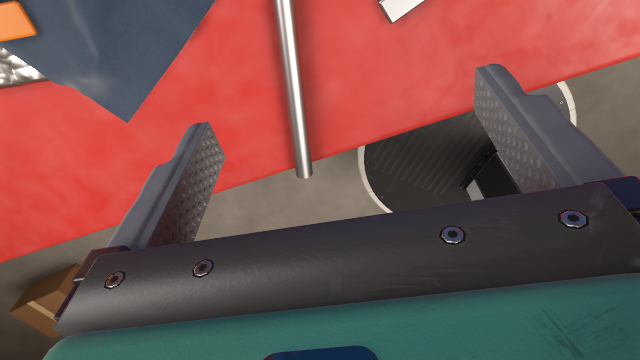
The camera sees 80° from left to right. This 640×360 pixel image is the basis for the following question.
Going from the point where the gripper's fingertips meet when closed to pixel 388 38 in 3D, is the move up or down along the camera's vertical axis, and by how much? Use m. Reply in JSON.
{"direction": "up", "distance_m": 0.107}

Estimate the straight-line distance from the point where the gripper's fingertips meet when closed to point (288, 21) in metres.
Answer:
0.21

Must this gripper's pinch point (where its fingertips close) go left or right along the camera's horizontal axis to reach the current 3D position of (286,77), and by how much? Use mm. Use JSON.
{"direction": "left", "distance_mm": 40}

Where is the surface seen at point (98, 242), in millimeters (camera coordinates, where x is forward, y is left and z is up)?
(1662, 971, -274)

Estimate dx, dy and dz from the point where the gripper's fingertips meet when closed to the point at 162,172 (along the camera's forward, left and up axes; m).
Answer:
(-0.024, 0.065, -0.025)

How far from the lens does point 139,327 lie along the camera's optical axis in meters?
0.07

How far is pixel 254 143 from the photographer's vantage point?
0.43 metres

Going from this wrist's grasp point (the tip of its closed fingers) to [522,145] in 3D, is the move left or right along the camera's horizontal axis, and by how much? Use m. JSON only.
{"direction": "right", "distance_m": 0.050}

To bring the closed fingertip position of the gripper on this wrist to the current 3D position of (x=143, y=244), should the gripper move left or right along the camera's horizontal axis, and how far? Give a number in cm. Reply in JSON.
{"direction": "left", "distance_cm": 5.9}

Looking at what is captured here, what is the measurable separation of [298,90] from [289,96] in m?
0.01

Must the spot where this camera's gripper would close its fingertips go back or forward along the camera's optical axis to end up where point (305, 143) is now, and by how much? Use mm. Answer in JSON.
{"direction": "forward", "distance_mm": 247}

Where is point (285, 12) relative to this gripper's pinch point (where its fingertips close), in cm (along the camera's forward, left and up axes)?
(16.7, 3.8, 11.8)

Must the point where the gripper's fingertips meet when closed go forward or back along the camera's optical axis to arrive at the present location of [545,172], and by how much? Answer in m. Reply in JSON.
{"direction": "back", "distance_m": 0.064}

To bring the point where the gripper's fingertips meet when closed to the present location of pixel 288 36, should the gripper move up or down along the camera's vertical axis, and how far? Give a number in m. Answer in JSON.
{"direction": "up", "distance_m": 0.102}

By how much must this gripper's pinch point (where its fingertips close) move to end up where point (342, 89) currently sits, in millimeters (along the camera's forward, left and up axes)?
(228, -15, 66)

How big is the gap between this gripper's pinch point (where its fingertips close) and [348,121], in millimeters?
254

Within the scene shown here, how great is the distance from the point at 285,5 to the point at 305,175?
0.592 ft

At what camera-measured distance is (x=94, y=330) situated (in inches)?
2.97

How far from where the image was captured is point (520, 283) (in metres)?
0.06
